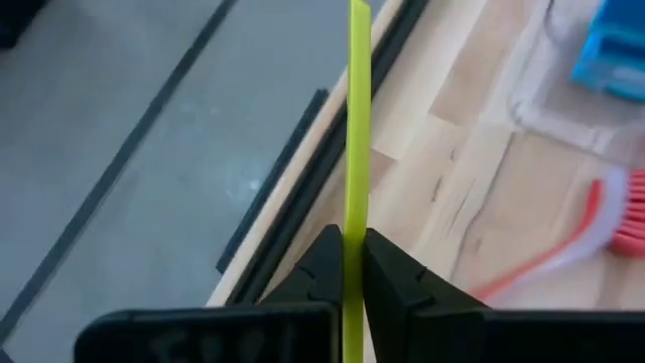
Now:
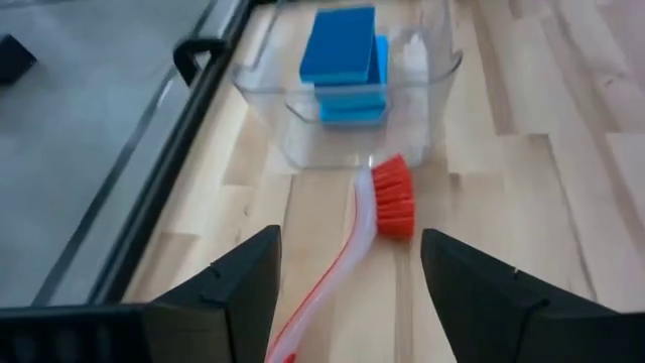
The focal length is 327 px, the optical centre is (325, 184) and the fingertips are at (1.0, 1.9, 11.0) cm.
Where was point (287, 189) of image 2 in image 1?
[503, 147]
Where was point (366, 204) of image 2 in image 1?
[611, 211]
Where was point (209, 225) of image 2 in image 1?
[409, 154]
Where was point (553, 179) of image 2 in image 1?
out of view
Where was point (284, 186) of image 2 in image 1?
[501, 143]
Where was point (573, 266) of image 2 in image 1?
out of view
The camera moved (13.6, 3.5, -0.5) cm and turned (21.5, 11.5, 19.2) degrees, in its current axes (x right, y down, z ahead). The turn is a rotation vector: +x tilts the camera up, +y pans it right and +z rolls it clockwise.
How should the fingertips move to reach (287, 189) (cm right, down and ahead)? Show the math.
In image 1: (503, 147)
Lens distortion: small
Corrected for the turn = (503, 147) rotated by (-21.5, -11.5, -19.2) degrees = (426, 225)
Disparity in x = 426 - 287 = 139 px
Pixels from centre = 426 - 325 = 101 px
Depth = (focal length * move right - pixels from centre * move ahead) / disparity = (327 * 13.6 - 101 * (-0.5)) / 139 = (4447.2 - (-50.5)) / 139 = 4497.7 / 139 = 32.4 cm
Right of the camera = (x - centre x) * depth / focal length = (287 - 325) * 32.4 / 327 = -3.8 cm
Down from the camera = (y - centre y) * depth / focal length = (189 - 184) * 32.4 / 327 = 0.5 cm
Offset = (right, down, depth) - fingertips = (-3.8, 0.5, 32.4) - (1.0, 1.9, 11.0) = (-4.8, -1.4, 21.4) cm
Would closing now pinch that exact spot? no
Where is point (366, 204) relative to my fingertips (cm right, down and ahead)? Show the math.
In image 1: (611, 211)
Lens distortion: small
Corrected for the turn = (611, 211) rotated by (-21.5, -11.5, -19.2) degrees = (535, 248)
Disparity in x = 535 - 366 = 169 px
Pixels from centre = 535 - 325 = 210 px
Depth = (focal length * move right - pixels from centre * move ahead) / disparity = (327 * 13.6 - 210 * (-0.5)) / 169 = (4447.2 - (-105)) / 169 = 4552.2 / 169 = 26.9 cm
Right of the camera = (x - centre x) * depth / focal length = (366 - 325) * 26.9 / 327 = 3.4 cm
Down from the camera = (y - centre y) * depth / focal length = (204 - 184) * 26.9 / 327 = 1.6 cm
Offset = (right, down, depth) - fingertips = (3.4, 1.6, 26.9) - (1.0, 1.9, 11.0) = (2.4, -0.3, 15.9) cm
Would closing now pinch that exact spot? no
